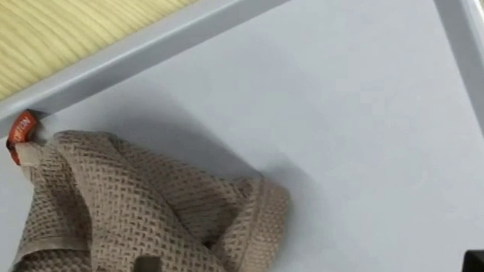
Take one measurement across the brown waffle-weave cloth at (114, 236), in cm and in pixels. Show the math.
Real span ≈ 15.5 cm
Edges: (23, 230), (279, 247)
Span in pixels = √((279 - 23)² + (247 - 230)²) = 257 px
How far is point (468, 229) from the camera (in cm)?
32.2
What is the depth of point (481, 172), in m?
0.31
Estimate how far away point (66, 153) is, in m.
0.31
